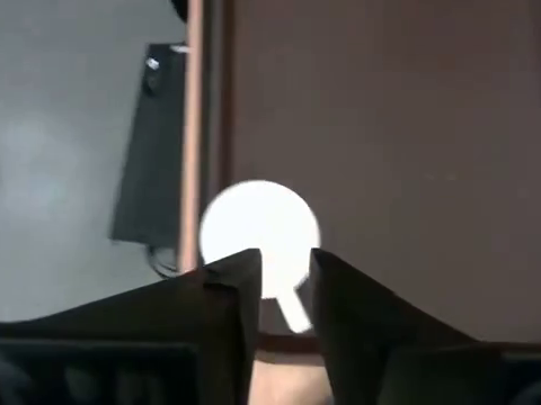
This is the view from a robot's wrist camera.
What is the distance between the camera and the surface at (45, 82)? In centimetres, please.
135.1 cm
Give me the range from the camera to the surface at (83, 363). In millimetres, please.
34 mm
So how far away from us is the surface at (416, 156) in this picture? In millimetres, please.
367 mm
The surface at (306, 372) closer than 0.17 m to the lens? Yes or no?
No
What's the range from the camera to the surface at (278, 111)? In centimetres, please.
38.3 cm
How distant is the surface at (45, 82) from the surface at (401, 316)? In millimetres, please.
1641 mm
